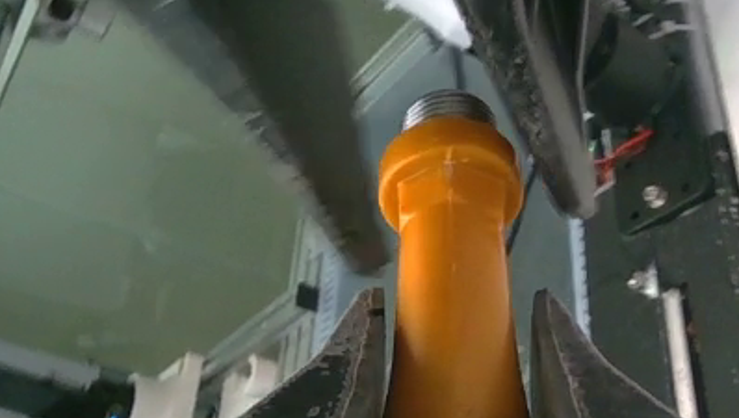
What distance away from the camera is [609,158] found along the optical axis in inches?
20.43

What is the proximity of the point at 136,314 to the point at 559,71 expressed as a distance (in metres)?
1.760

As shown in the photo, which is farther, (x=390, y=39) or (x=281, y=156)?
(x=390, y=39)

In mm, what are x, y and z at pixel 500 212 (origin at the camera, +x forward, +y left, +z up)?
(140, -23, -1)

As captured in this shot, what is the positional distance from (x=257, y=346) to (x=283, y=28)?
0.838m

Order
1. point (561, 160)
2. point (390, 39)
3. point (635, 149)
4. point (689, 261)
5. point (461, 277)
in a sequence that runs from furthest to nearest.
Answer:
1. point (390, 39)
2. point (635, 149)
3. point (689, 261)
4. point (561, 160)
5. point (461, 277)

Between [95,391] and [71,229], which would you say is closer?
[95,391]

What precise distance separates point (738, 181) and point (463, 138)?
0.356 metres

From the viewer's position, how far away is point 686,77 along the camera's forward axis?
1.620 feet

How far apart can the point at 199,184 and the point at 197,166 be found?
0.044 metres

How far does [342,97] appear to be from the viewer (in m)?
0.162

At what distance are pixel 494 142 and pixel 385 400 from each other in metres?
0.058

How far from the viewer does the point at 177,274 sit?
5.653 feet

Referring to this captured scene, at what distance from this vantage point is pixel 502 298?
0.124 m

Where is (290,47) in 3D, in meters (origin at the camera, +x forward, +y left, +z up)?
(0.154, 0.014, 0.030)

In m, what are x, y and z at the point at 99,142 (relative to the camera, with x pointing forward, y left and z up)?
(1.486, 0.470, 0.117)

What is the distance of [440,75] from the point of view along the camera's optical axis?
2.669 ft

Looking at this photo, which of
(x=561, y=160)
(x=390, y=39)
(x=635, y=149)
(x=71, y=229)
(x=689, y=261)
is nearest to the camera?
(x=561, y=160)

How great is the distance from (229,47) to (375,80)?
2.709 ft

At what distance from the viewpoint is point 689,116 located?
1.569 feet

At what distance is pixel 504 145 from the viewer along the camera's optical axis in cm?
14.8

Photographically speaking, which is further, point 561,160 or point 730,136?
point 730,136

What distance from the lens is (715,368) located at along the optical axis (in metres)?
0.404
